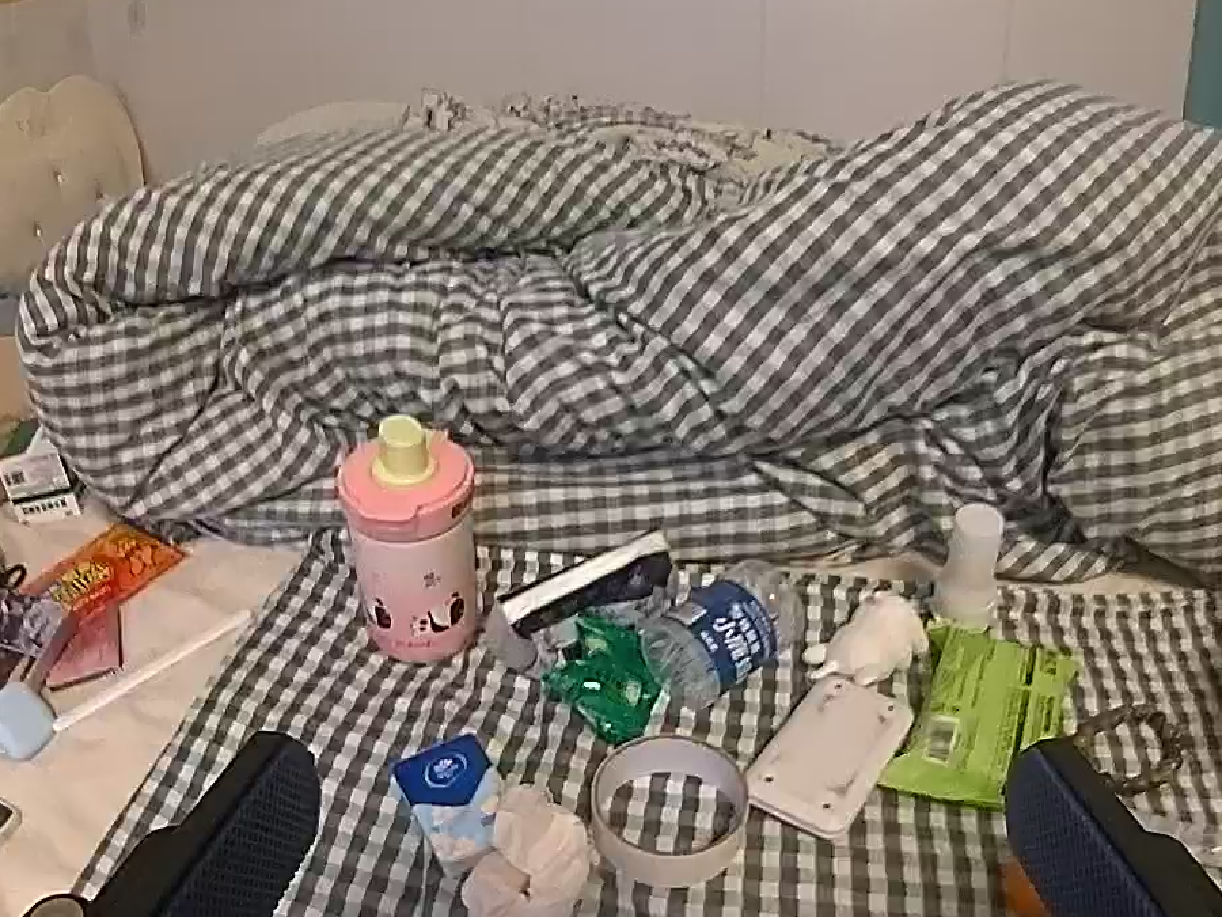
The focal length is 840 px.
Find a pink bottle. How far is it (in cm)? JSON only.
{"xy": [405, 552], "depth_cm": 48.4}
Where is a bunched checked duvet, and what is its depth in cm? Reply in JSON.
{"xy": [761, 333], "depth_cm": 51.5}
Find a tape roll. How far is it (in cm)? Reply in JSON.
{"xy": [670, 867], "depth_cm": 38.6}
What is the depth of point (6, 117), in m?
1.019
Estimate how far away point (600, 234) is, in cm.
64.6
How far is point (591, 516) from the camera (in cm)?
59.1
